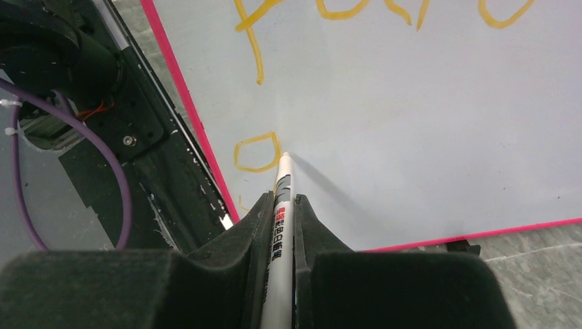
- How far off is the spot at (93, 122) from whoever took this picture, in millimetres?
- Roughly 313 millimetres.
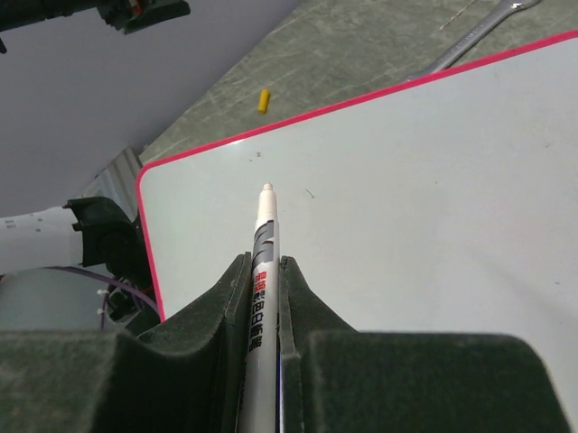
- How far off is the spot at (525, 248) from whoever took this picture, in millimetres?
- Roughly 291 millimetres.
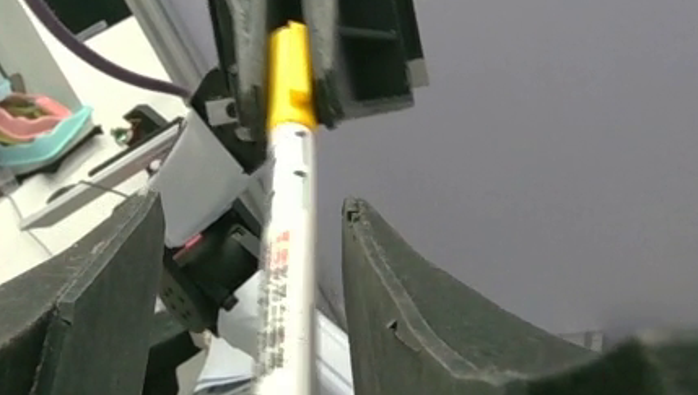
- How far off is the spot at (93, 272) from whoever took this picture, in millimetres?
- Roughly 98 millimetres.
